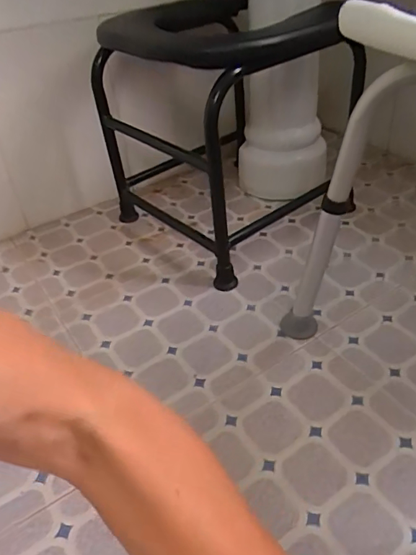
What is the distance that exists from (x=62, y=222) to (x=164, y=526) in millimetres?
877

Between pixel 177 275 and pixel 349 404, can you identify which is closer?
pixel 349 404

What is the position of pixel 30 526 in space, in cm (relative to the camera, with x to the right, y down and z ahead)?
(-19.8, 27.7, 51.9)

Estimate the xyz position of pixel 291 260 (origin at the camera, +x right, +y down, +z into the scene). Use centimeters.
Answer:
(14.8, -3.1, 82.0)

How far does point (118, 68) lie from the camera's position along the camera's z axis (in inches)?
41.46

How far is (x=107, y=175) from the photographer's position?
105.7cm

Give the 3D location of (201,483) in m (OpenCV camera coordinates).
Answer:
(-0.003, 0.117, 0.262)

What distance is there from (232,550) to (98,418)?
0.10m

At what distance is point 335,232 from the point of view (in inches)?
22.53

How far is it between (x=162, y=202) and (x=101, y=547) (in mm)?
713

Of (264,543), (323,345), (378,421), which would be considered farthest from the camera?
(323,345)

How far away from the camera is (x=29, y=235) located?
98.6cm

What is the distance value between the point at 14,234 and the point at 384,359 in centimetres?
79.0

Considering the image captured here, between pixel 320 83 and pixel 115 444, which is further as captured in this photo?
pixel 320 83

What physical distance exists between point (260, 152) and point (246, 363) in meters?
0.50

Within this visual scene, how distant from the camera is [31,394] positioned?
0.775 ft

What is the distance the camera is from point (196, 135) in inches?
41.80

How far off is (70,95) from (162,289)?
0.50 metres

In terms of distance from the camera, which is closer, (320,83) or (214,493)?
(214,493)

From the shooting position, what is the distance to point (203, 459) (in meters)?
0.27

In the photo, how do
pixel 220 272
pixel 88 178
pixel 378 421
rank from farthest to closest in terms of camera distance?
pixel 88 178, pixel 220 272, pixel 378 421

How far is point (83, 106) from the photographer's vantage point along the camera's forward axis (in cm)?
100.0

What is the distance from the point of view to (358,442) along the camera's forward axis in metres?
0.55
